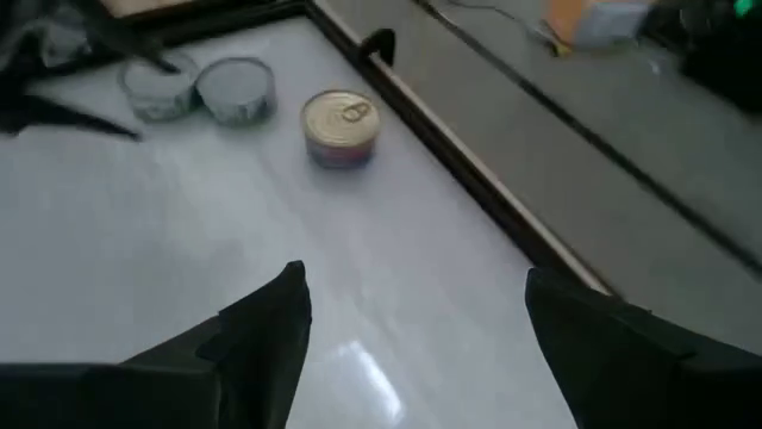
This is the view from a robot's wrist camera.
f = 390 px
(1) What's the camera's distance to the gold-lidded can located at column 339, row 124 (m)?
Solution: roughly 0.404 m
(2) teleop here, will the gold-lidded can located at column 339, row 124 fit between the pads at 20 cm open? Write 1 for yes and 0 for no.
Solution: 1
